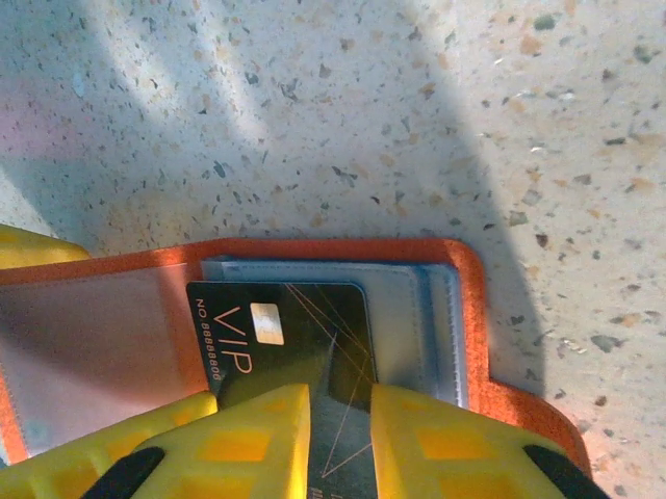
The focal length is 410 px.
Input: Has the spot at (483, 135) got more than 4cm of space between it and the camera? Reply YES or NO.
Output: YES.
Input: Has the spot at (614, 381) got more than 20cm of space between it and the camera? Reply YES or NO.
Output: NO.
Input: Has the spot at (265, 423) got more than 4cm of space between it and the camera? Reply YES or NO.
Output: YES.
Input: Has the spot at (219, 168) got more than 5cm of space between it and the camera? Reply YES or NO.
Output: YES.
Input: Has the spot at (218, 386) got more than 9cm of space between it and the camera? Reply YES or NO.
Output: YES.
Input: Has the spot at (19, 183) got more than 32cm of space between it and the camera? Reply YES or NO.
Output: NO.
